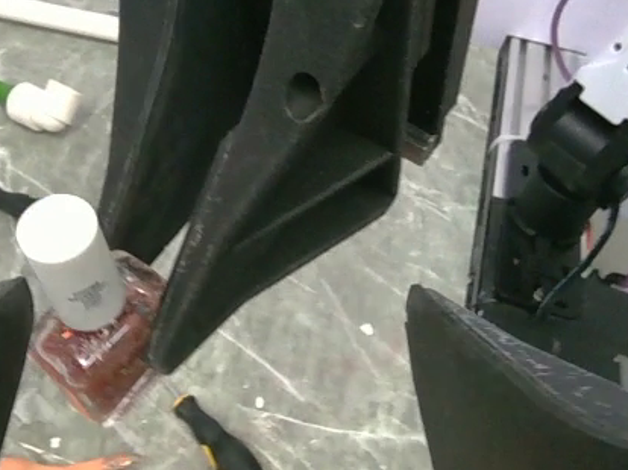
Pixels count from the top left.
With the camera unmoved, the horizontal direction the white cap @ (61, 241) must move in to be centred is right.
The vertical direction in the picture that takes the white cap @ (61, 241) to the yellow-black screwdriver @ (235, 464) is down.
The side of the image the yellow-black screwdriver @ (235, 464) must move toward to reach the polish bottle @ (102, 287) is the left.
Pushing the polish bottle @ (102, 287) to the yellow-black screwdriver @ (235, 464) moves it, in depth from the camera, farther
the white cap @ (61, 241) is the destination; in depth from the camera, the yellow-black screwdriver @ (235, 464) goes closer
